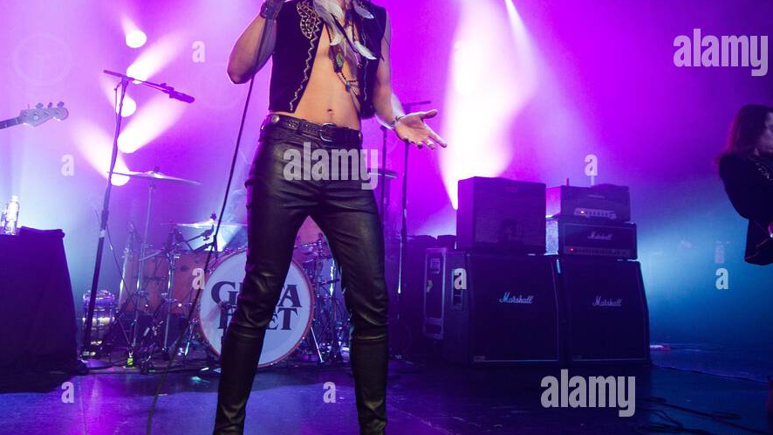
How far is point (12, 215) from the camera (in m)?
5.422
